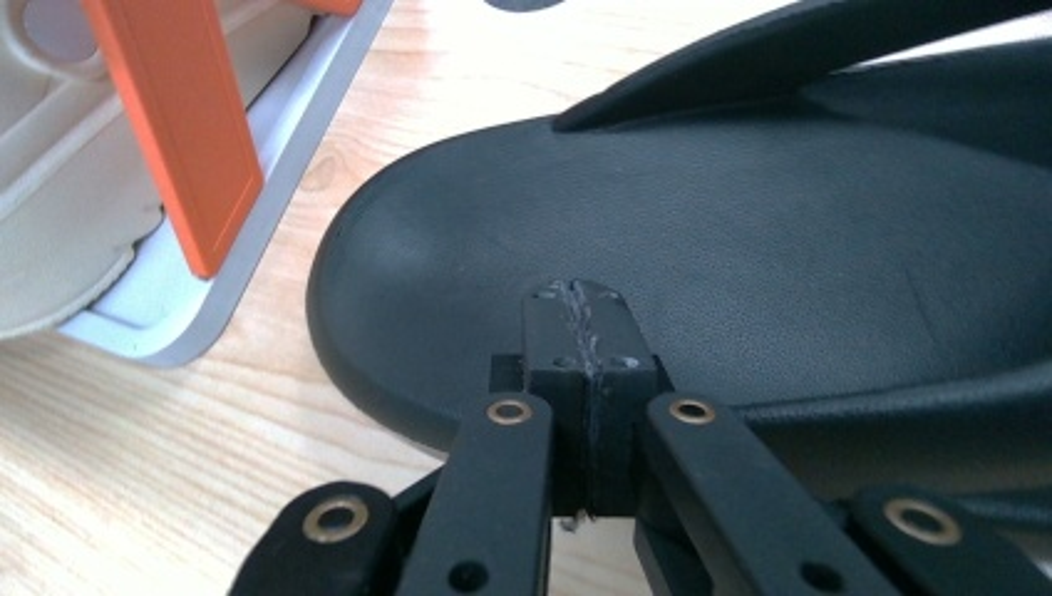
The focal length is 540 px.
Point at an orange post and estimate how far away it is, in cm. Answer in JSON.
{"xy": [160, 36], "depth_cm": 13.7}
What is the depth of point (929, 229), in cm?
11.4
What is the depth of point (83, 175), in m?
0.16
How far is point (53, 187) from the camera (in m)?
0.15
